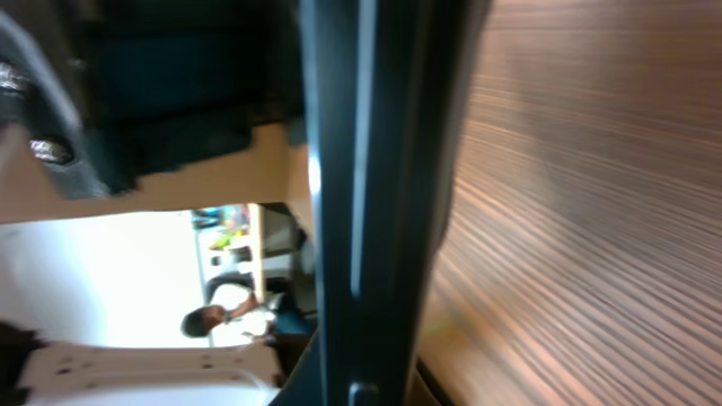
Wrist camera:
**Question:** When you look at this photo, can you tell me which of the two, pixel (169, 33) or pixel (182, 328), is positioned farther away from the camera that took it?
**Answer:** pixel (182, 328)

**Question:** Is it more than 0.2 m from the camera to pixel (271, 94)? Reply YES or NO.
**Answer:** NO

**Question:** the camera and pixel (552, 51) less than 0.15 m apart? Reply YES or NO.
**Answer:** NO

**Question:** Along the viewing direction, how far away is pixel (470, 191) in meters? Roughly is fine.
**Answer:** approx. 0.31 m

**Question:** From the camera, how far is pixel (196, 148) in meters? Roughly is fine.
**Answer:** approx. 0.14 m

**Question:** Estimate how far from the lens pixel (130, 381) is. Measure in meters. Roughly is fine.
**Answer:** approx. 0.29 m

**Question:** Length of the straight line joining pixel (182, 328) and pixel (470, 191) in meters? Roughly is fine.
**Answer:** approx. 2.72 m

